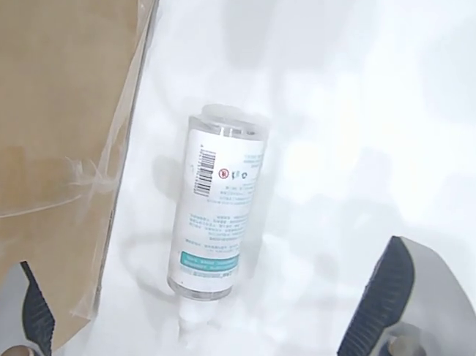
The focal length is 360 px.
### need width of the printed label
About 3.6 cm across.

### Looking at this photo, what's the depth of the printed label?
It's about 17.5 cm away.

